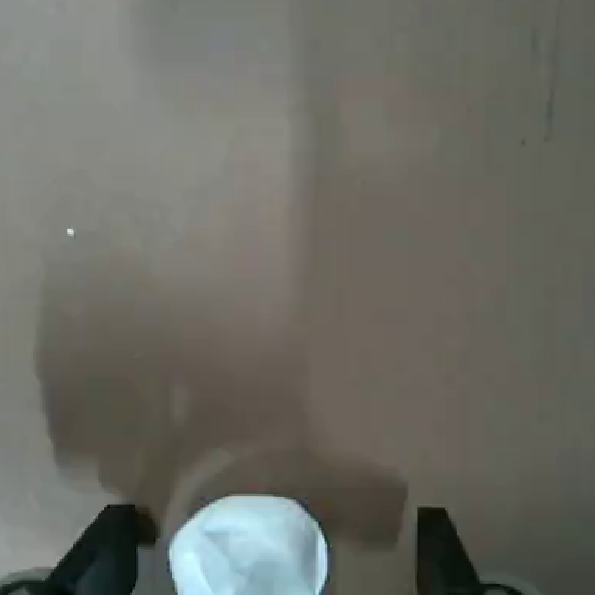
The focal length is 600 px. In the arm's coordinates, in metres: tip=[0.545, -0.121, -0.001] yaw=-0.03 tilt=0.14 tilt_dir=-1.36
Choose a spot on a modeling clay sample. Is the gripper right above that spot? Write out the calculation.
Modeling clay sample: at (250, 591)
Going straight down, the gripper lands at: (279, 527)
Error right in the image ≈ -0.007 m
Error up in the image ≈ -0.009 m
Image right, in the arm's axes = (cos(yaw), sin(yaw)) = (cos(-0.03), sin(-0.03)) = (1.000, -0.030)
Image up, in the arm's axes = (-sin(yaw), cos(yaw)) = (0.030, 1.000)
Move = error right × image right + error up × image up = -0.007 × (1.000, -0.030) + (-0.009) × (0.030, 1.000) = (-0.007, -0.009) m
New position = tip + move = (0.545, -0.121) + (-0.007, -0.009) = (0.538, -0.130) m
Length of the move = √((-0.007)² + (-0.009)²) = 0.011 m
Lined up (within 0.02 m)? 0.011 < 0.02, so yes
